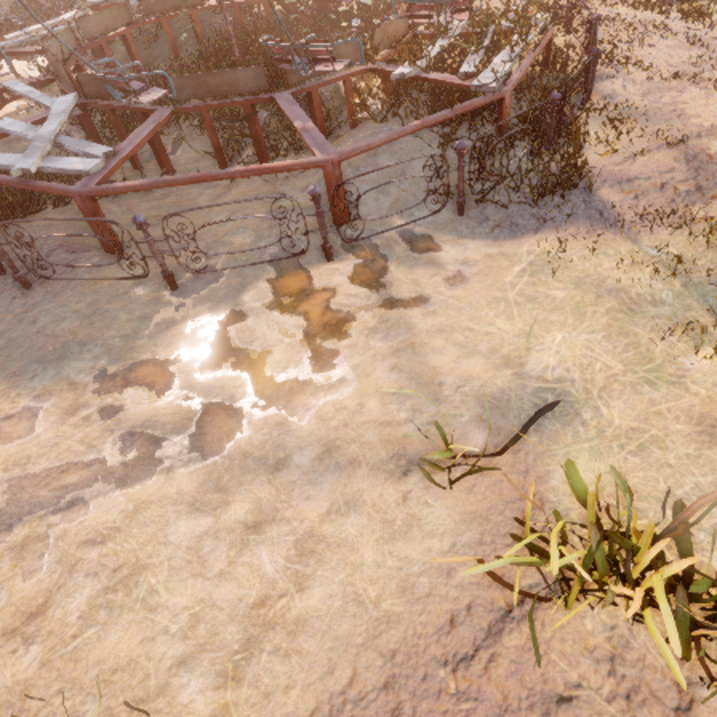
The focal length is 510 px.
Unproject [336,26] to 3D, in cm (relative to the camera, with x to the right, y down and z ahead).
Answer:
(-38, -758, 1305)

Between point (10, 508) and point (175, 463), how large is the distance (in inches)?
55.8

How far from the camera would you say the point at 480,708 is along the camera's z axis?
2884 millimetres

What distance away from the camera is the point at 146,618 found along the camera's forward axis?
378 cm

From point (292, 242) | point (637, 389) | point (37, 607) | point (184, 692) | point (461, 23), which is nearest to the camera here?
point (184, 692)

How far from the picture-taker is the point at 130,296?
6988mm

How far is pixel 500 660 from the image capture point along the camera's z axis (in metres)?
3.06

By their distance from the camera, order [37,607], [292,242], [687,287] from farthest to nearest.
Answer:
[292,242], [687,287], [37,607]

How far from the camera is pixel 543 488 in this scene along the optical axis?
391cm

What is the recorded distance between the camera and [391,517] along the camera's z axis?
4.01m

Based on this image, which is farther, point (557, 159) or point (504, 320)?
point (557, 159)

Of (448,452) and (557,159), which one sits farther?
(557,159)

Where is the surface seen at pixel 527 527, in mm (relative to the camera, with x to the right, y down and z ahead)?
(1187, 1186, 3354)

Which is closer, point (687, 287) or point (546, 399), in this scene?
point (546, 399)

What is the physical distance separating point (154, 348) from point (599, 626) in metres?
5.29

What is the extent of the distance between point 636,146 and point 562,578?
700 centimetres

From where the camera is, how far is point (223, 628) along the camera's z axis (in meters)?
3.63

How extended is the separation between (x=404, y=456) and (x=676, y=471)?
7.40 ft

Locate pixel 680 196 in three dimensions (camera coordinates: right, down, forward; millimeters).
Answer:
(4315, -2141, 6661)

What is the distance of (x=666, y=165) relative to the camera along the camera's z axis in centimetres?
720

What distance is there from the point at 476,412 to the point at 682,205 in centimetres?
444

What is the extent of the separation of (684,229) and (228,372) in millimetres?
5688

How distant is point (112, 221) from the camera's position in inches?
253
